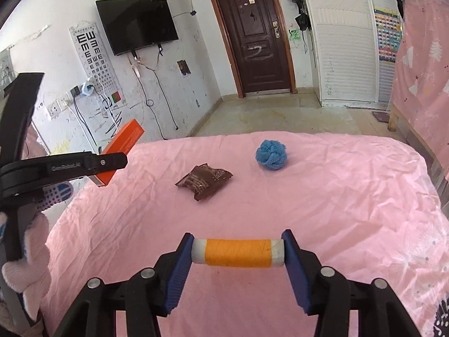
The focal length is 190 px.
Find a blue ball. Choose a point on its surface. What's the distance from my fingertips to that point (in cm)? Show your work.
Where the fingertips would meet: pixel (238, 241), depth ≈ 12.9 cm
Blue ball: pixel (271, 155), depth ≈ 19.9 cm
Ahead = object depth - fingertip depth = 19.9 - 12.9 = 7.0 cm
Right of the fingertips ≈ 3.6 cm
Down from the fingertips ≈ -7.2 cm
Distance = sqrt(ahead^2 + right^2 + down^2) = sqrt(7.0^2 + 3.6^2 + (-7.2)^2) = 10.7 cm
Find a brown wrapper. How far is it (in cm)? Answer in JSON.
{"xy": [204, 180], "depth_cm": 20.4}
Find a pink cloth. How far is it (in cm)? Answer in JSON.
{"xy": [344, 194], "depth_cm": 15.9}
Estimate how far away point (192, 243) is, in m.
0.110
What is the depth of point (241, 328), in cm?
10.2
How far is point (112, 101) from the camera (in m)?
1.008
